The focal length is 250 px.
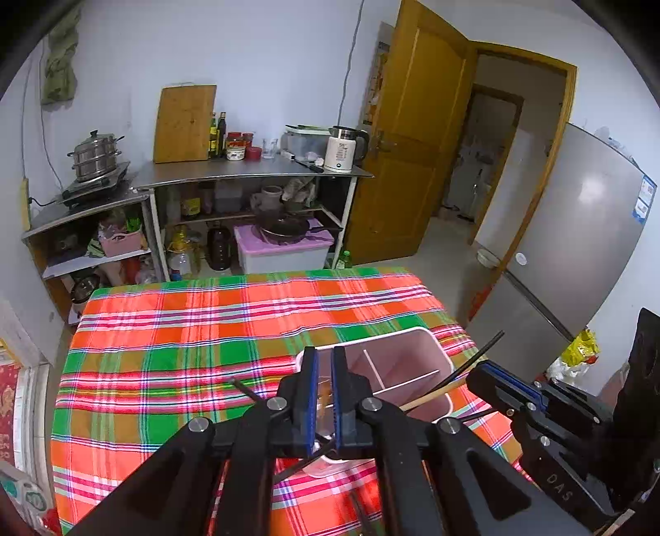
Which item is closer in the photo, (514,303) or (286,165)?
(514,303)

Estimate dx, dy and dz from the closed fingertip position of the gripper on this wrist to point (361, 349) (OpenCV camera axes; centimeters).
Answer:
(3.4, 2.3, 10.7)

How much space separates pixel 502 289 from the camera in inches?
38.58

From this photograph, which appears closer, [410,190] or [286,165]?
[286,165]

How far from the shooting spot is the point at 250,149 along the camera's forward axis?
1206mm

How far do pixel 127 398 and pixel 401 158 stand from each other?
170.4 centimetres

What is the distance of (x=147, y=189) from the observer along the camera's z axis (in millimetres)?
797

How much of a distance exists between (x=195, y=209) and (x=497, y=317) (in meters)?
1.669

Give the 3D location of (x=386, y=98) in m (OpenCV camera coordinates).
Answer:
(0.329, -1.057, 1.093)

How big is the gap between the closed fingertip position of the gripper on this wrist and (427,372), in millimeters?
175

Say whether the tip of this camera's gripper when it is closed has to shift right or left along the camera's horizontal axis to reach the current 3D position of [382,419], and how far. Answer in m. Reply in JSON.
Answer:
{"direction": "right", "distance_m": 0.018}

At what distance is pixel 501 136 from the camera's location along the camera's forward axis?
2268mm

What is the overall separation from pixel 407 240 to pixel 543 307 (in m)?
1.327

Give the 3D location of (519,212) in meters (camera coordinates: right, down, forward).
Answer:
(2.085, -0.817, 2.067)

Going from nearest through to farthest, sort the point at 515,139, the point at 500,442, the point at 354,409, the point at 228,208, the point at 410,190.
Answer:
the point at 354,409 → the point at 500,442 → the point at 228,208 → the point at 410,190 → the point at 515,139

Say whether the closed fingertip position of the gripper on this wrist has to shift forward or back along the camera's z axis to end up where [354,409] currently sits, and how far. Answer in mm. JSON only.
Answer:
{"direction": "back", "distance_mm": 53}

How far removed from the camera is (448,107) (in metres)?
1.275

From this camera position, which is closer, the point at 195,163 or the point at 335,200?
the point at 195,163

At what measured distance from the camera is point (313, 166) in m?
1.166

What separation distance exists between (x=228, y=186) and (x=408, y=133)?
112.7cm

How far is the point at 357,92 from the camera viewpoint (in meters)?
1.314

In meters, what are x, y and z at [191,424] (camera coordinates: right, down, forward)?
(-0.043, 0.043, 0.064)

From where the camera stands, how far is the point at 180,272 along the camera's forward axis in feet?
4.106

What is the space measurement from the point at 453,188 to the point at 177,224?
3.444 metres

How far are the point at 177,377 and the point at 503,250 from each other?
308.2cm

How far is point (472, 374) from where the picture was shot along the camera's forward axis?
0.439ft

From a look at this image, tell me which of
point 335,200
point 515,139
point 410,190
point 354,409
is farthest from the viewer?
point 515,139
